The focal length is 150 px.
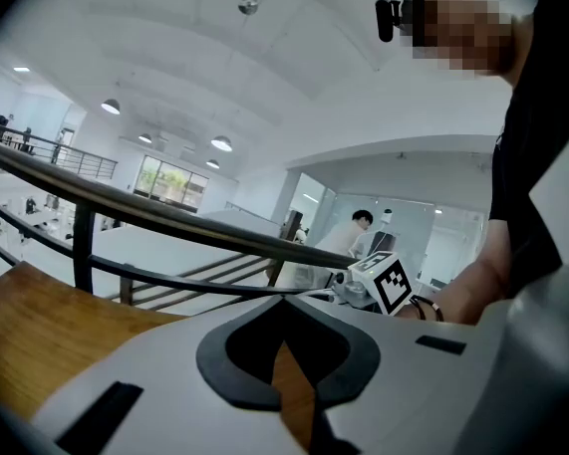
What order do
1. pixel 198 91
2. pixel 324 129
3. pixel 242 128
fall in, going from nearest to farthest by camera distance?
pixel 324 129
pixel 198 91
pixel 242 128

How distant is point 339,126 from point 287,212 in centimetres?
214.4

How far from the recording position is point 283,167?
10.750 feet

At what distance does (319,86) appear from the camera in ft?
7.116

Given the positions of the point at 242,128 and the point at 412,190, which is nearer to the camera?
the point at 412,190

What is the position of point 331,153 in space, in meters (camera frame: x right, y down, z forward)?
(0.665, -1.039, 1.939)

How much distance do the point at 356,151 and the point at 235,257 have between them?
214.5cm

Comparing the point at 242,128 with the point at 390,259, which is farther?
the point at 242,128

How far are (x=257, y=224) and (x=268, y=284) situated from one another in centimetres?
100.3

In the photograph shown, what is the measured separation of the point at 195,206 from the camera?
640.0cm

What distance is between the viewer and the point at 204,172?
6157 millimetres

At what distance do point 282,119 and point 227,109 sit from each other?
1.670 m

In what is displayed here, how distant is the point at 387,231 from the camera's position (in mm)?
2874

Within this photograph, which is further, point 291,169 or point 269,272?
point 291,169

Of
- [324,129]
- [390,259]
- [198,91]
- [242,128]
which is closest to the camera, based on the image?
[390,259]

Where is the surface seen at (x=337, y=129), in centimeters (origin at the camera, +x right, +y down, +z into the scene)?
(74.9, -137.1, 182.1)

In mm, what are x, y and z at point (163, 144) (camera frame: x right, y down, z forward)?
(-4954, -3352, 4670)

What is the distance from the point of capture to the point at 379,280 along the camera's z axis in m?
0.164

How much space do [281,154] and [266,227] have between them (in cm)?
181.3

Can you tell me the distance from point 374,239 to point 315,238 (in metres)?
2.990

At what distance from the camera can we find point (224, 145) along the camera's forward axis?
126.11 inches

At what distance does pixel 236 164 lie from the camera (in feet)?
19.770

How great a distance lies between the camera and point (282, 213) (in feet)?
11.386
